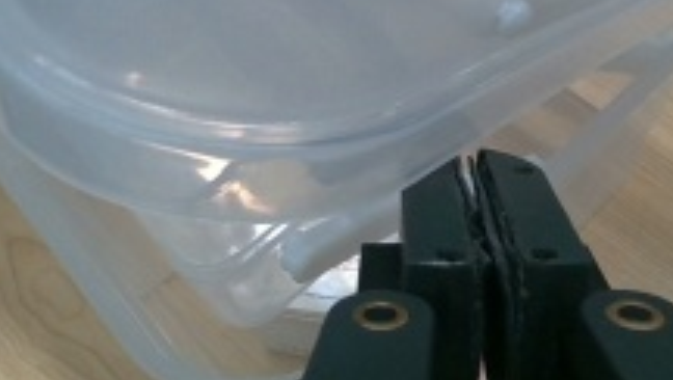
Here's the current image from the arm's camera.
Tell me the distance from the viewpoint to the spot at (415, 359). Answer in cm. 6.5 cm
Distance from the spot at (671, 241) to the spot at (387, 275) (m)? 0.187 m
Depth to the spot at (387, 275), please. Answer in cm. 9.0 cm
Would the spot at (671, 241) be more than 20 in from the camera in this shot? No
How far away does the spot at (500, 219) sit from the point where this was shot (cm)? 8.9 cm
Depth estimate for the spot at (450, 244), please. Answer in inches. 3.3 in
